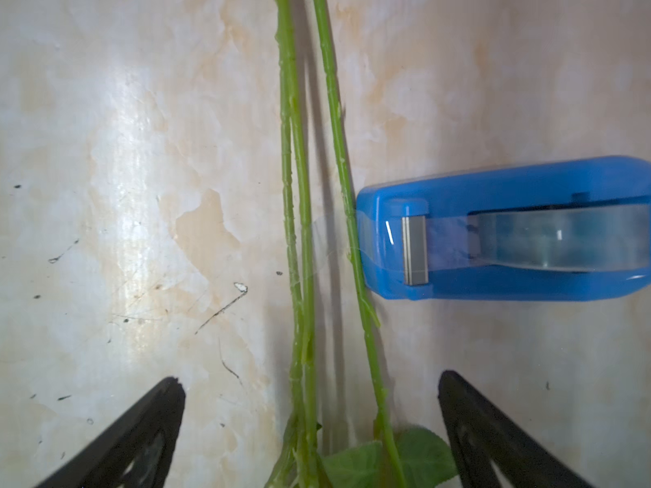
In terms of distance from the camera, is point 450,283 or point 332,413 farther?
point 332,413

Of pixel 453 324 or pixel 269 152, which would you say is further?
pixel 453 324

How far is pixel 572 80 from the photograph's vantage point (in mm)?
158

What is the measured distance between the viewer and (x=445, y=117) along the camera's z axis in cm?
14.9

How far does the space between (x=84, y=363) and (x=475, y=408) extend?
17.4 cm

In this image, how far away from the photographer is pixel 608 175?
0.112 meters

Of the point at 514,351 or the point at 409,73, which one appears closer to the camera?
the point at 409,73

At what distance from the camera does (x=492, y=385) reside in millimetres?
172

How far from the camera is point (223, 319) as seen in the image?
14.3cm

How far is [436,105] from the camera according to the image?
0.148 m

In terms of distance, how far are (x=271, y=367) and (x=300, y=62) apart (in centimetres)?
15.0

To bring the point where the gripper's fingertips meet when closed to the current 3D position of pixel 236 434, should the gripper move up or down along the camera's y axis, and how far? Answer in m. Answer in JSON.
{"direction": "down", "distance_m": 0.050}

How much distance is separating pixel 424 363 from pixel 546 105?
15.2 cm

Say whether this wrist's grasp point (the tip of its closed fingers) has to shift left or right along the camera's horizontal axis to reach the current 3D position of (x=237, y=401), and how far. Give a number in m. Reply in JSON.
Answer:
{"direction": "left", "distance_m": 0.044}

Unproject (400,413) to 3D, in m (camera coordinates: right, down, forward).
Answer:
(0.043, 0.092, 0.165)

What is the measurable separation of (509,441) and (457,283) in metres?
0.065

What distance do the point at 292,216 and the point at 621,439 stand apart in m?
0.249

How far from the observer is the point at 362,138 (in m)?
0.144

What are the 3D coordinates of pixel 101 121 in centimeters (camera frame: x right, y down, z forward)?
(-10.7, -5.5, 12.3)

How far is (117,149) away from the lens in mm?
126

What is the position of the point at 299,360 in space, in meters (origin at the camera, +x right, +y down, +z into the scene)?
(-0.015, 0.059, 0.151)

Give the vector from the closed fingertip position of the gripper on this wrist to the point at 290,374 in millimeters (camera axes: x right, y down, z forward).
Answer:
(-15, 19, 55)

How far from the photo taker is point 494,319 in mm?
167

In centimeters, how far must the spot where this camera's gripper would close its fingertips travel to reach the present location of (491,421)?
5.3

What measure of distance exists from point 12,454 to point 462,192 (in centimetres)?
25.0
